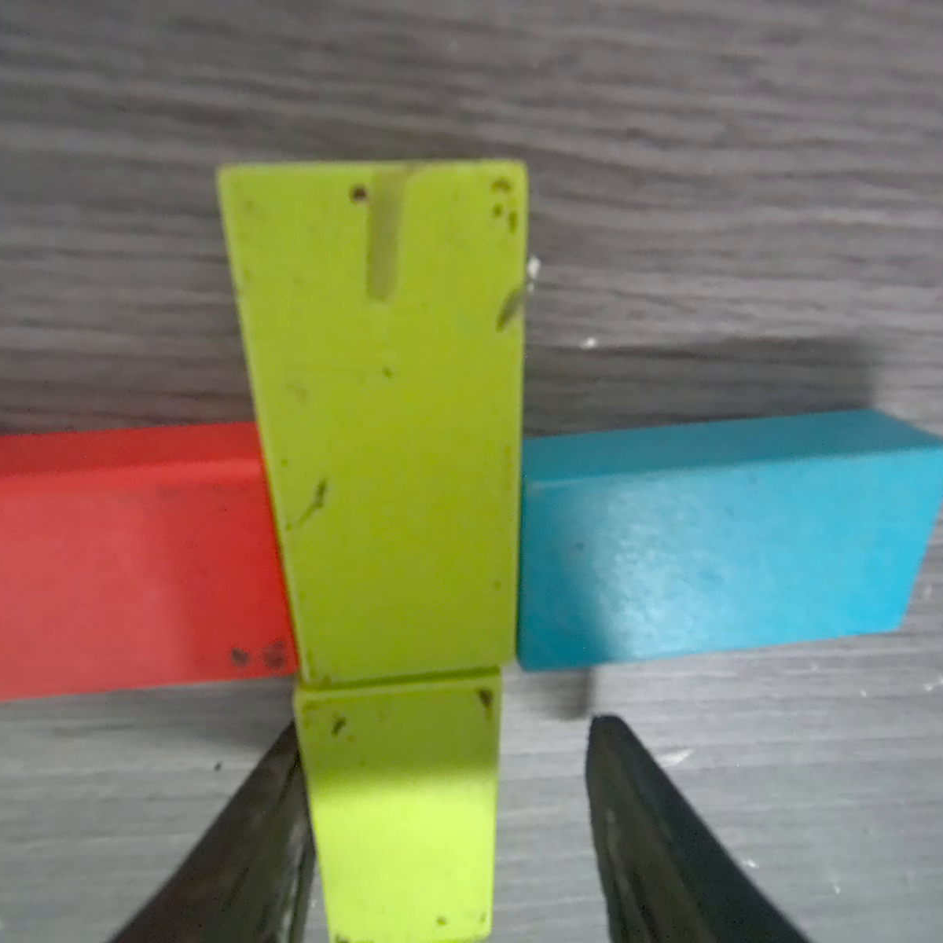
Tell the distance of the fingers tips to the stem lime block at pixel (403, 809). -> About 0.015 m
